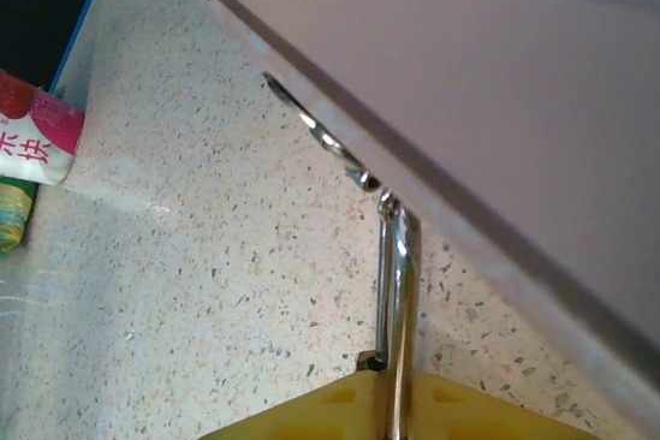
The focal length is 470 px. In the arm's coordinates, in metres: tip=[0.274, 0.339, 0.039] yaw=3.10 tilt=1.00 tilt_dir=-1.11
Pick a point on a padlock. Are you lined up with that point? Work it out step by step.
Padlock: at (397, 422)
Where the gripper would land if lowered straight down: (466, 396)
Gap right in the picture ≈ -0.005 m
Gap up in the picture ≈ -0.006 m
Picture right, in the arm's axes = (cos(yaw), sin(yaw)) = (cos(3.10), sin(3.10)) = (-0.999, 0.042)
Picture up, in the arm's axes = (-sin(yaw), cos(yaw)) = (-0.042, -0.999)
Move = gap right · picture right + gap up · picture up = -0.005 · (-0.999, 0.042) + (-0.006) · (-0.042, -0.999) = (0.005, 0.006) m
Goal = tip + move = (0.274, 0.339) + (0.005, 0.006) = (0.279, 0.345) m
Distance to move = √(0.005² + 0.006²) = 0.008 m
Lined up (within 0.02 m)? 0.008 < 0.02, so yes
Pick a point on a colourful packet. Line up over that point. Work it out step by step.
Colourful packet: at (36, 149)
Where the gripper would land if lowered straight down: (466, 396)
Gap right in the picture ≈ -0.317 m
Gap up in the picture ≈ 0.167 m
Picture right, in the arm's axes = (cos(yaw), sin(yaw)) = (cos(3.10), sin(3.10)) = (-0.999, 0.042)
Picture up, in the arm's axes = (-sin(yaw), cos(yaw)) = (-0.042, -0.999)
Move = gap right · picture right + gap up · picture up = -0.317 · (-0.999, 0.042) + 0.167 · (-0.042, -0.999) = (0.310, -0.180) m
Goal = tip + move = (0.274, 0.339) + (0.310, -0.180) = (0.584, 0.159) m
Distance to move = √(0.310² + (-0.180)²) = 0.358 m
Lined up already (within 0.02 m)? 0.358 ≥ 0.02, so no
